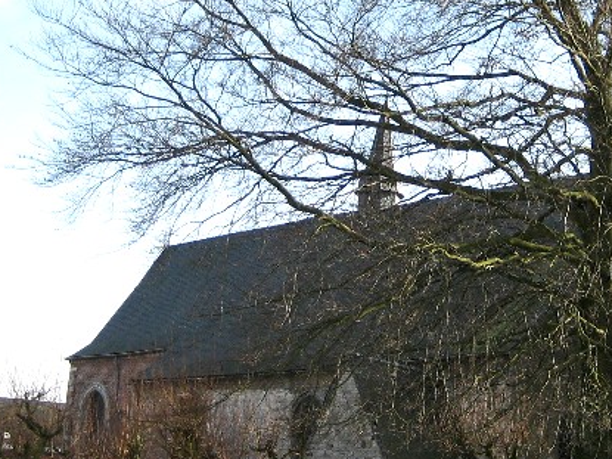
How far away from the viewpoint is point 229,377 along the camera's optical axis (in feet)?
91.2

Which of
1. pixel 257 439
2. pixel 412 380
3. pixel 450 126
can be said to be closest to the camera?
pixel 450 126

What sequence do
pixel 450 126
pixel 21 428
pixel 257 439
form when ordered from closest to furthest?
pixel 450 126
pixel 257 439
pixel 21 428

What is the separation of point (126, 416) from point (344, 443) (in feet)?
23.1

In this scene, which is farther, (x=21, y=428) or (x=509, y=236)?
(x=21, y=428)

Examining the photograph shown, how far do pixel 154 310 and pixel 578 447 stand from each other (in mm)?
24376

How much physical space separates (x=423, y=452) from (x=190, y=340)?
31.2 ft

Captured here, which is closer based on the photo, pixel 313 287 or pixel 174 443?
pixel 313 287

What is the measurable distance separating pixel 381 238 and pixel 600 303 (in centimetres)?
229

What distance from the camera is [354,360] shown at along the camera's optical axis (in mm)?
12124

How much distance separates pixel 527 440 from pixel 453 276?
23.1 ft

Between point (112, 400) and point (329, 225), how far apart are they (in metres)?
24.2

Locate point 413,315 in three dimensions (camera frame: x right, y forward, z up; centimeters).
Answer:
(112, 1155, -89)

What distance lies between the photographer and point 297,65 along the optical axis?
11196mm

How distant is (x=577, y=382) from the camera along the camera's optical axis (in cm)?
1141

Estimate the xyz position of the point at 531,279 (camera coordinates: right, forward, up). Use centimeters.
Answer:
(239, 1168, -54)

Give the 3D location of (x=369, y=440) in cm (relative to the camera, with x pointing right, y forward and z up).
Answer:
(133, 2330, -437)

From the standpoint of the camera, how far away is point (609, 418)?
432 inches

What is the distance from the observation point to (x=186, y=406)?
24.2 metres

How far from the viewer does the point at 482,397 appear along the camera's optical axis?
495 inches

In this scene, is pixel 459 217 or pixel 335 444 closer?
pixel 459 217

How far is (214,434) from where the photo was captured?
78.0ft

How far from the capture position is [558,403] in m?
12.0
